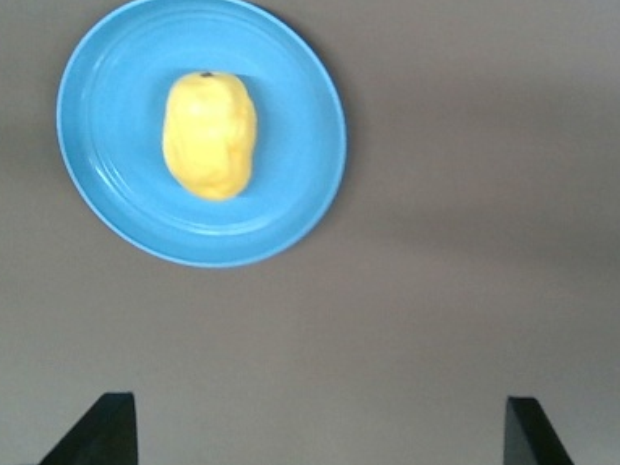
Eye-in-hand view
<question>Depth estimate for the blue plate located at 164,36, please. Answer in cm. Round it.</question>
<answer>42 centimetres</answer>
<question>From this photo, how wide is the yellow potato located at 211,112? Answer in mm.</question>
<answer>58 millimetres</answer>
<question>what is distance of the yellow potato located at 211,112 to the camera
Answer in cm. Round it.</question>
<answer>40 centimetres</answer>
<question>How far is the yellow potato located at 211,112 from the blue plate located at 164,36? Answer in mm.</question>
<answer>71 millimetres</answer>
